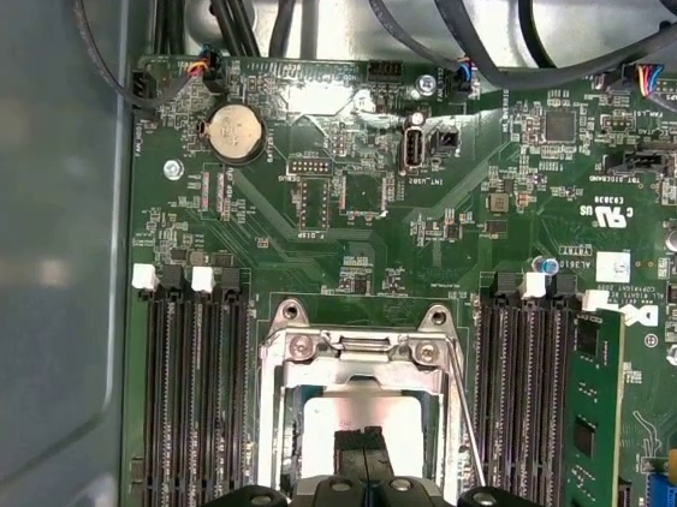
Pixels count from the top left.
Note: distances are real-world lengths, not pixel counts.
1. How much is the distance from pixel x=165, y=16 to pixel x=404, y=161? Use a full sentence.
The vector from pixel x=165, y=16 to pixel x=404, y=161 has a length of 117mm.
2. How much is the distance from pixel x=217, y=478 to pixel x=130, y=494? Use a full sentence.
The vector from pixel x=217, y=478 to pixel x=130, y=494 has a length of 34mm.
3. How much is the distance from pixel x=542, y=124 to pixel x=402, y=379? Use a full sentence.
The vector from pixel x=542, y=124 to pixel x=402, y=379 has a length of 110mm.
